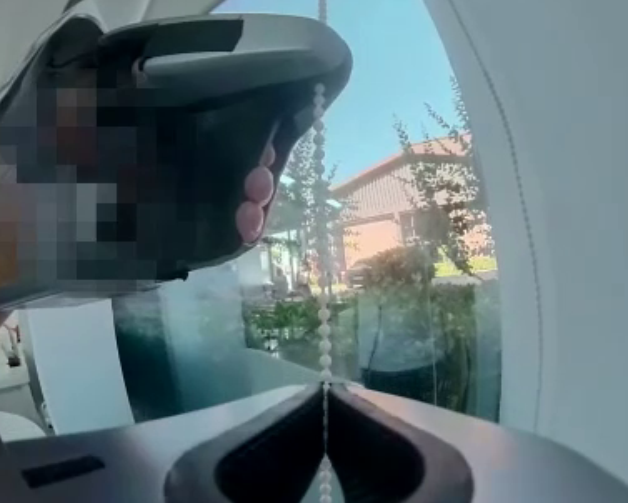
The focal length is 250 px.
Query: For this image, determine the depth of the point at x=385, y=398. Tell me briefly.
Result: Around 2.7 inches.
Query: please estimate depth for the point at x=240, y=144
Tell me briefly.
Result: Maybe 4.9 inches.
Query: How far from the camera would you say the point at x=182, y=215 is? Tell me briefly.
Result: About 5.0 inches from the camera.
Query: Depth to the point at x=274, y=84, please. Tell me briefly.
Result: Approximately 4.2 inches.
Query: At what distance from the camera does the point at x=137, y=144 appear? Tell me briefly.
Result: 4.4 inches from the camera.
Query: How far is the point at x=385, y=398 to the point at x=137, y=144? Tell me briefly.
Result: Around 6.2 inches, point to point.
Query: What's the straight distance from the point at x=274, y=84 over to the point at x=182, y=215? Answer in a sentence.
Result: I'd say 3.2 inches.
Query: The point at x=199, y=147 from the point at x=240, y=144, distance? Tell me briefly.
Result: Close to 0.9 inches.
